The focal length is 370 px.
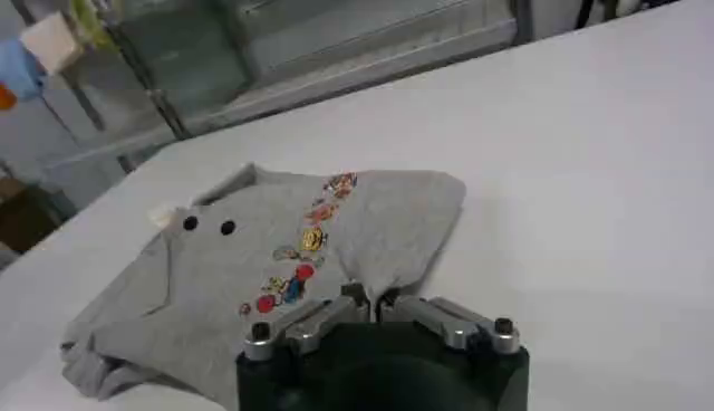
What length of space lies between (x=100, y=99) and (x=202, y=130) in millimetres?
960

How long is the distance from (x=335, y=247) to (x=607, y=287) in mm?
167

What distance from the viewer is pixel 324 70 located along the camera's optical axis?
110.6 centimetres

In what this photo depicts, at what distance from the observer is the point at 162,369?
23.5cm

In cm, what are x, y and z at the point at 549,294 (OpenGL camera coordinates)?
(9.9, -4.3, -19.3)

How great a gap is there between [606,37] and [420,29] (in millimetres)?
744

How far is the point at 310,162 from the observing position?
0.442m

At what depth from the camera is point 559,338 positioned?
17.3cm

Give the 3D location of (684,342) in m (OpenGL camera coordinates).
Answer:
(0.135, -0.054, -0.153)

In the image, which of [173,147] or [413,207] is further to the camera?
[173,147]

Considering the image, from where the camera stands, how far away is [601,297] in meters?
0.181

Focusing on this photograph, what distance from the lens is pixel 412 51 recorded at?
0.892 m

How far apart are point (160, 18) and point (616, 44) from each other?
1154 millimetres

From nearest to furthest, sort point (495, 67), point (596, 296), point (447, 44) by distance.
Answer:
point (596, 296), point (495, 67), point (447, 44)

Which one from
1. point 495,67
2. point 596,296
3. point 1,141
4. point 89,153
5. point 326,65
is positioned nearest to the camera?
point 596,296

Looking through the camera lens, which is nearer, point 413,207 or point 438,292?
point 438,292

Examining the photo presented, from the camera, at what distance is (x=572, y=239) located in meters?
0.214

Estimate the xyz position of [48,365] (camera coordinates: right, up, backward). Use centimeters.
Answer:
(-26.4, -12.9, -30.8)

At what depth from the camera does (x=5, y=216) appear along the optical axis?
1.601m

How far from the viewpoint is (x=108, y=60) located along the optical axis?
5.163 ft

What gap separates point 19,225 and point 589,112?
2227 millimetres

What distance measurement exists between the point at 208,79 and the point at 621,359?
1316mm

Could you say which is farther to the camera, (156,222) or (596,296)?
(156,222)
